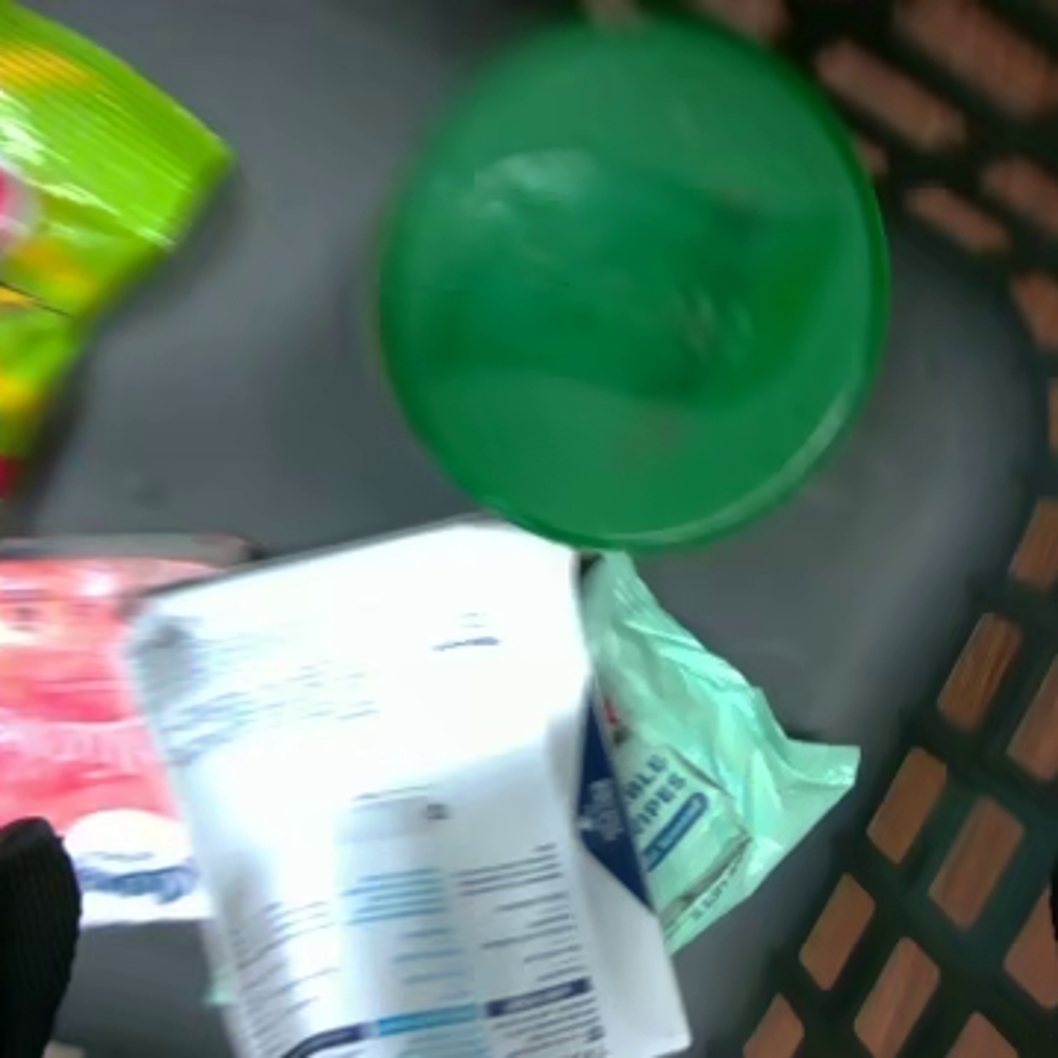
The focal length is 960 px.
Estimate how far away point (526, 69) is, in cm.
11.0
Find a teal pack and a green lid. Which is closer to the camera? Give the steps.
Teal pack: pixel (729, 785), depth: about 20.3 cm
Green lid: pixel (638, 275), depth: about 11.8 cm
Compare the depths: 11.8 < 20.3
Closer to the camera: green lid
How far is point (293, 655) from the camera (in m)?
0.165
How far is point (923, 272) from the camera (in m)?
0.208
